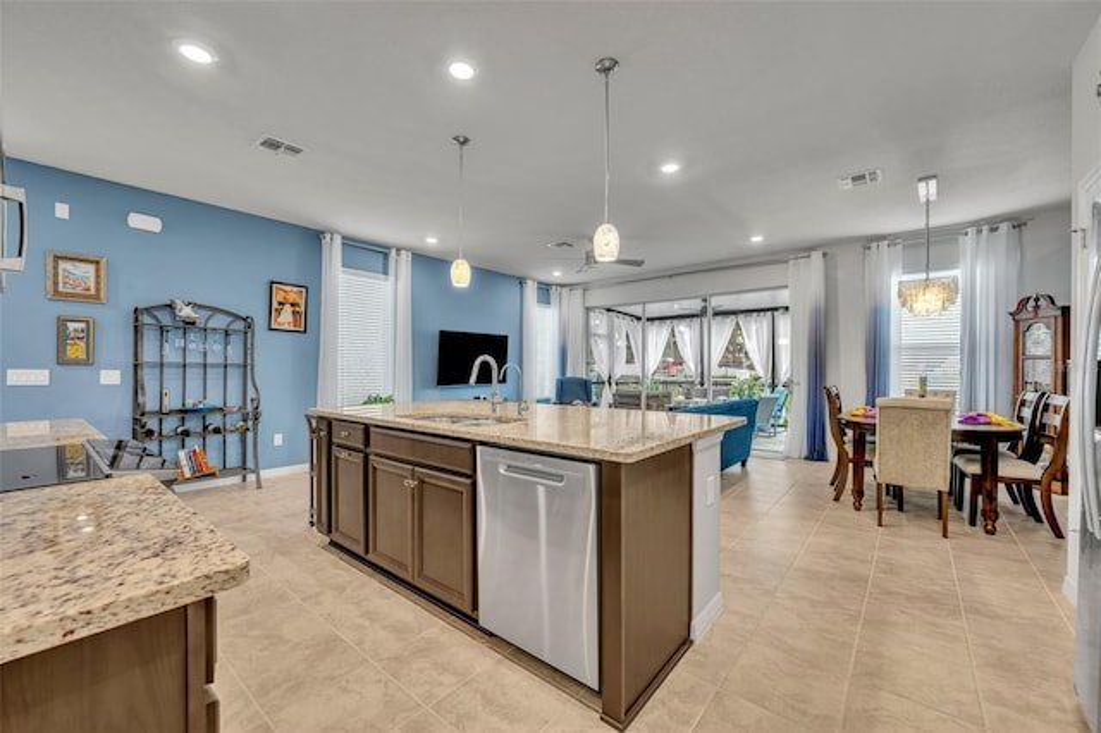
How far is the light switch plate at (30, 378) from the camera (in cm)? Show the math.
Opposite edges: (5, 377), (50, 377)
Real span ≈ 33.5 cm
Span in pixels = 50 - 5 = 45 px
Focal length ≈ 480 px
Distance from the camera = focal length · real span / span in pixels = 480 · 33.5 / 45 = 357.3 cm
